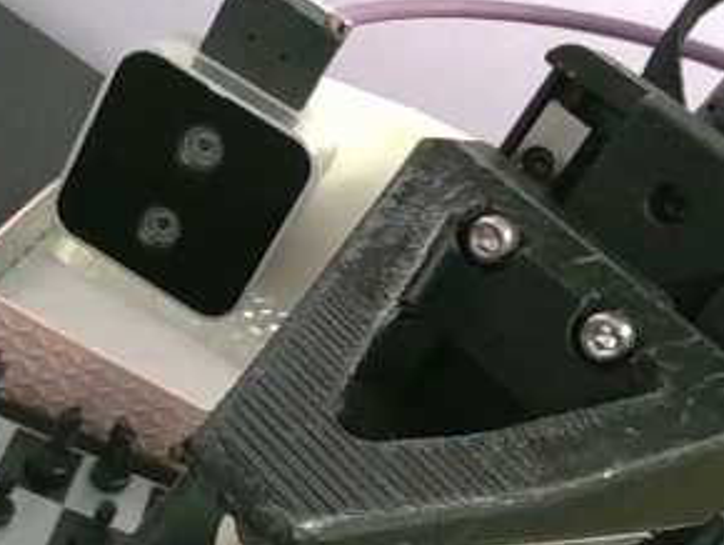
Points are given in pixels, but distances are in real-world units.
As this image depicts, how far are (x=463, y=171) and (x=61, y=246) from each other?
17.63 inches

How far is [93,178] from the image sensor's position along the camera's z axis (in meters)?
0.185

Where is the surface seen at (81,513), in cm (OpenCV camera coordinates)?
(-11.4, 9.8, 39.2)

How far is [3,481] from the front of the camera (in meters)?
0.364

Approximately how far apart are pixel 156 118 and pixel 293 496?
106mm

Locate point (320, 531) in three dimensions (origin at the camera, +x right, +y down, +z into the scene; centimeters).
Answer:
(-0.4, 2.4, 9.0)

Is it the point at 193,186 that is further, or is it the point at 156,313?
the point at 156,313

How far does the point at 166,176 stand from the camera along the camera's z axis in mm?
183

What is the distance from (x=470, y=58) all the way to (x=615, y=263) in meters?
0.580

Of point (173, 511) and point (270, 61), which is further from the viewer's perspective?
point (270, 61)

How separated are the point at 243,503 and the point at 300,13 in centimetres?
11.1

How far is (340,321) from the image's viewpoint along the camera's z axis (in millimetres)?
115

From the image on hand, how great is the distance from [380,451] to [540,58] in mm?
620

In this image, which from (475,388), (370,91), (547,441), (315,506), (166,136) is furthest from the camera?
(370,91)

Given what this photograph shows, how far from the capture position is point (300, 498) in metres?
0.092

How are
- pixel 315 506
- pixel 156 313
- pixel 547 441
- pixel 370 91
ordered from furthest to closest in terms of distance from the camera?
1. pixel 370 91
2. pixel 156 313
3. pixel 547 441
4. pixel 315 506

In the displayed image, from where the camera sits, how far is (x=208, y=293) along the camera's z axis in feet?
0.616

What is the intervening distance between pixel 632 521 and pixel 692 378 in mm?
21

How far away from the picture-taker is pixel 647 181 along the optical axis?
5.99 inches

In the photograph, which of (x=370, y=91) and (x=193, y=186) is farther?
(x=370, y=91)

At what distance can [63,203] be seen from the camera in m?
0.187

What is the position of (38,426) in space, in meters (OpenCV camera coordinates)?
(-0.140, 0.067, 0.419)

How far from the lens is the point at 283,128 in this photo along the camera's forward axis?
177 mm
